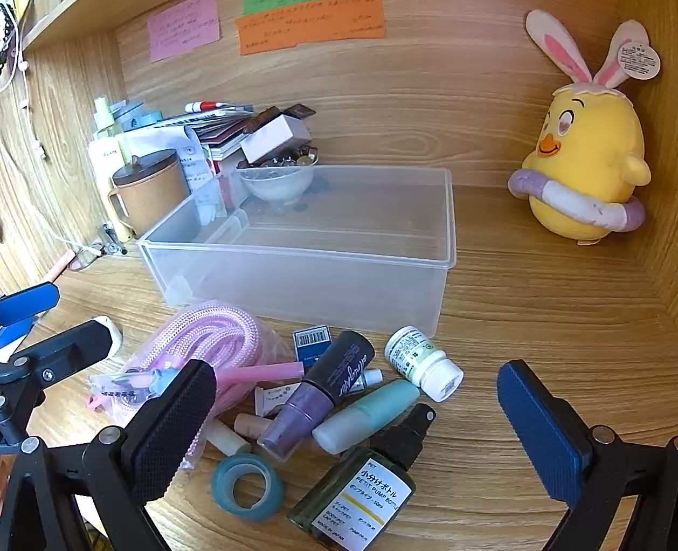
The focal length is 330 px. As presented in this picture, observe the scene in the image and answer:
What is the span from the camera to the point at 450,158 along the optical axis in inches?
16.42

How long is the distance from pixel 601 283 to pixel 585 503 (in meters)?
0.300

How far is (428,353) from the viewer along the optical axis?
0.196m

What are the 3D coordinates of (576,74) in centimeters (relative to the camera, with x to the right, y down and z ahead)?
(26.9, -23.1, 25.7)

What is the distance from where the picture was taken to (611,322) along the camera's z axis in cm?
21.5

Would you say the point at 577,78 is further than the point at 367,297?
Yes

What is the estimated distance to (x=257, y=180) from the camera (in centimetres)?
36.8

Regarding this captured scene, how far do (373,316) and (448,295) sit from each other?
0.078 metres

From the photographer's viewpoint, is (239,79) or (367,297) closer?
(367,297)

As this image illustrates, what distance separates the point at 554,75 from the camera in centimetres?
29.9

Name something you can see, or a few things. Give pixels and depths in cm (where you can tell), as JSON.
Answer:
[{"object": "white pill bottle", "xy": [424, 363], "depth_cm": 19.3}, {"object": "clear plastic bin", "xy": [309, 285]}, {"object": "teal tube", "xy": [368, 414], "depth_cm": 17.2}, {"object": "purple tube", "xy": [319, 393], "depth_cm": 17.4}, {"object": "yellow chick plush", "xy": [586, 156], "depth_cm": 23.2}, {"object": "dark pump bottle", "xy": [357, 490], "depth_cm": 12.5}]

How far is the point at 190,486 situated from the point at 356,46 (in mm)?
479

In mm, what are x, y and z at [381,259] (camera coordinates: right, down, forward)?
(26, -10, 201)

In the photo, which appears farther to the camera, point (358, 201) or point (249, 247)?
point (358, 201)

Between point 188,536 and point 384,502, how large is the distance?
4.75 inches

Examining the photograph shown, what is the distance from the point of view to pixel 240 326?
221 mm

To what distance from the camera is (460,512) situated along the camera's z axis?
0.137 meters

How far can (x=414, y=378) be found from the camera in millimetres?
196
